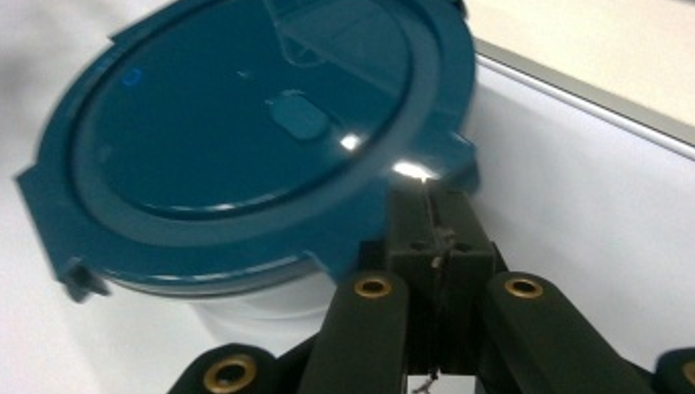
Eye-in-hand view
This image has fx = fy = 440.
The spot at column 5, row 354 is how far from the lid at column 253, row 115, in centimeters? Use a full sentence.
The Euclidean distance from the lid at column 253, row 115 to the spot at column 5, row 354 measures 15.0 cm.
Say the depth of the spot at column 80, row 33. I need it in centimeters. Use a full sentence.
The depth of the spot at column 80, row 33 is 34.0 cm.
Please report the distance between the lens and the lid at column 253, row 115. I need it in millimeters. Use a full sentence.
The camera sees the lid at column 253, row 115 at a depth of 140 mm.
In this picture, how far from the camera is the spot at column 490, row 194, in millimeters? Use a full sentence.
Seen from the camera, the spot at column 490, row 194 lies at a depth of 181 mm.
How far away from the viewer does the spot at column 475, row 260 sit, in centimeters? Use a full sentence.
From where the picture was taken, the spot at column 475, row 260 is about 7.4 cm away.
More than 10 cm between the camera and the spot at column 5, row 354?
Yes
